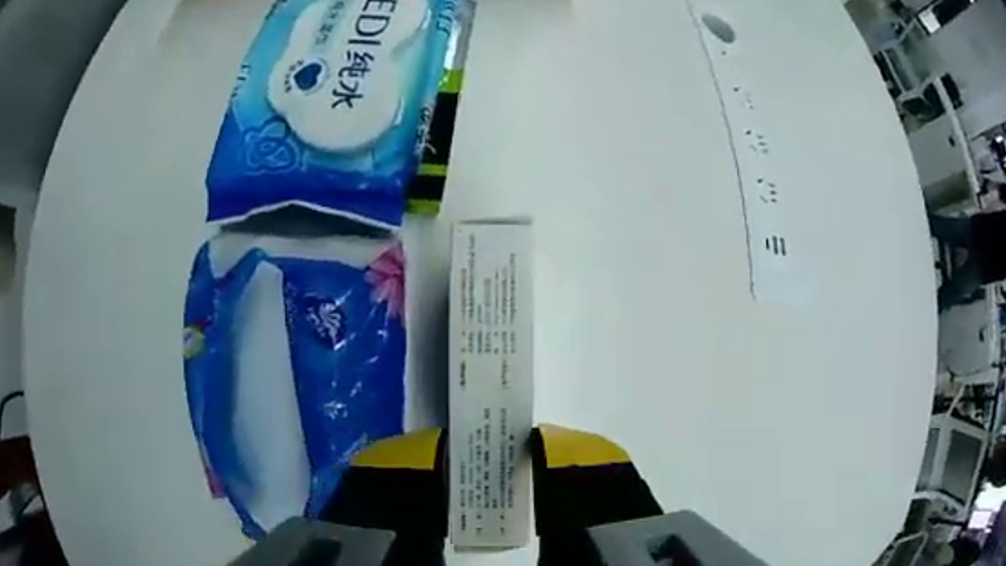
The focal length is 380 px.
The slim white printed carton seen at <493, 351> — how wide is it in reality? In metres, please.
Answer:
0.028 m.
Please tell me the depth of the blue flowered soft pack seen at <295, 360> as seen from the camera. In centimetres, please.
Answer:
11.3 cm.
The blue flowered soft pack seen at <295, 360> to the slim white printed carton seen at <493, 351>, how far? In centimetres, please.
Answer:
6.8 cm.
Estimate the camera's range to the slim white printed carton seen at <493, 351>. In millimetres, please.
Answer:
127 mm.
